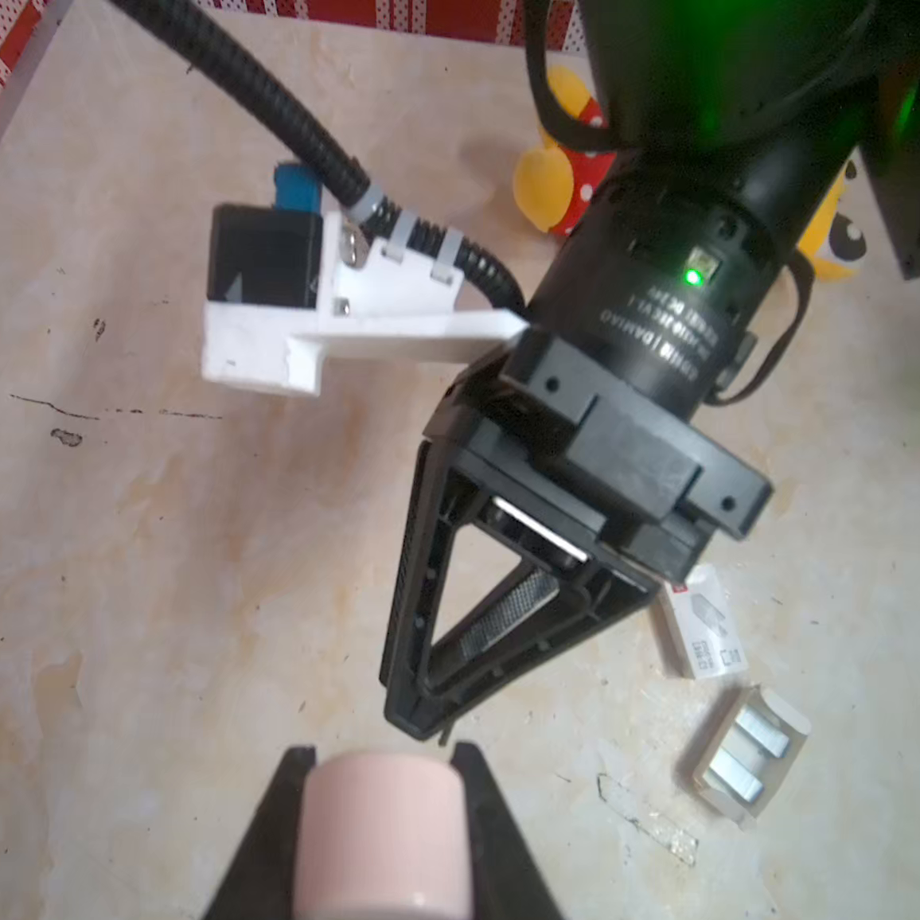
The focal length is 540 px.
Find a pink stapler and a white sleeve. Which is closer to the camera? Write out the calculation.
Pink stapler: pixel (381, 834), depth ≈ 6.2 cm
White sleeve: pixel (697, 633), depth ≈ 29.2 cm
Depths: 6.2 < 29.2
Answer: pink stapler
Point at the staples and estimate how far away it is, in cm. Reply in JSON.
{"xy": [749, 757], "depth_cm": 28.7}
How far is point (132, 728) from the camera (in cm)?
30.1
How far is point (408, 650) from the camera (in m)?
0.152
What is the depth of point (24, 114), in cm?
43.8
